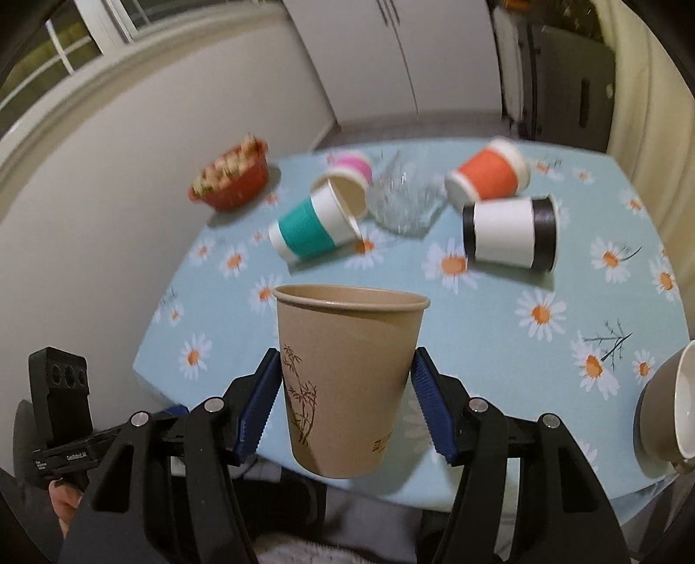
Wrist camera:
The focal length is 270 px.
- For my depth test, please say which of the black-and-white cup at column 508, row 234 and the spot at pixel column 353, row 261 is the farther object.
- the spot at pixel column 353, row 261
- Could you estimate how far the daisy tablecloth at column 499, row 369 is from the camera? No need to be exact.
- approximately 19 cm
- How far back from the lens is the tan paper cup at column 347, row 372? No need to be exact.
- approximately 9 cm
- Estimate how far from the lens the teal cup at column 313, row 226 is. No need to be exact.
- approximately 28 cm
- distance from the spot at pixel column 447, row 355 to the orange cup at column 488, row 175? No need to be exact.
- approximately 19 cm
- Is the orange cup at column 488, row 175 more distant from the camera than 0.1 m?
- yes
